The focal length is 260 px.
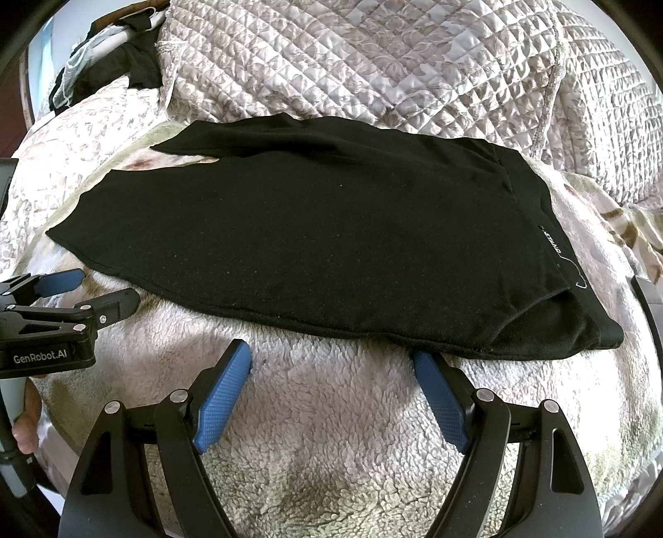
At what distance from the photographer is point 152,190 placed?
21.9 centimetres

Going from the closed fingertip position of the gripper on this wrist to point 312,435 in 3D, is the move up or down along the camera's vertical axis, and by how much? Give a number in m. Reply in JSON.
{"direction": "down", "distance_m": 0.027}

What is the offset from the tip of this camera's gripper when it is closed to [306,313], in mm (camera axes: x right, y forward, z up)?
(-13, -7, 19)

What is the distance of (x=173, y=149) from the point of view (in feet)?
1.048

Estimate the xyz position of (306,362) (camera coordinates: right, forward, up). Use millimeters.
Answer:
(-11, 111, -39)

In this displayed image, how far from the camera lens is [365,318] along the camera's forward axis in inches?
4.69

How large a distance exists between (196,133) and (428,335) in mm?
454

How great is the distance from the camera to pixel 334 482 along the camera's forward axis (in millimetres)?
74

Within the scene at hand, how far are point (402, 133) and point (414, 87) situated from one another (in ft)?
0.319

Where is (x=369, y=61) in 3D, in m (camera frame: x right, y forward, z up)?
(0.068, 0.315, 0.369)

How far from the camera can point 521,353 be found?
9.8cm

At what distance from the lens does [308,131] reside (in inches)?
10.65

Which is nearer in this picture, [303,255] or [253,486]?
[253,486]

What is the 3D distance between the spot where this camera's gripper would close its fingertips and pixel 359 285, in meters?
0.036

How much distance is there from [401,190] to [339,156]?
0.075m

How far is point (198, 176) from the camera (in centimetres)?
23.0

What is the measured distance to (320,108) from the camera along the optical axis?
377mm

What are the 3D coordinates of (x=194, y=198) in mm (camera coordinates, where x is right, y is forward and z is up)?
(-120, 195, 70)

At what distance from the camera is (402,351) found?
112mm

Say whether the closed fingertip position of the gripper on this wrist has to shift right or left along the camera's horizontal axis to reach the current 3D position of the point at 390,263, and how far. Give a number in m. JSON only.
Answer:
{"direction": "right", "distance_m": 0.034}

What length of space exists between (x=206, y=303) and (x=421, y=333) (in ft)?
0.360

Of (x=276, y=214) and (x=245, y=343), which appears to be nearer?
(x=245, y=343)

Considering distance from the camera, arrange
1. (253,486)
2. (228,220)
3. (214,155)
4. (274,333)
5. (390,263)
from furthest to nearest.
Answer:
1. (214,155)
2. (228,220)
3. (390,263)
4. (274,333)
5. (253,486)

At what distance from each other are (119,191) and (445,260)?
1.168 ft

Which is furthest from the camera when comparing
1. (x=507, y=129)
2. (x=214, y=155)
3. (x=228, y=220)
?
(x=507, y=129)

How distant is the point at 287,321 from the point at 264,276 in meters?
0.033
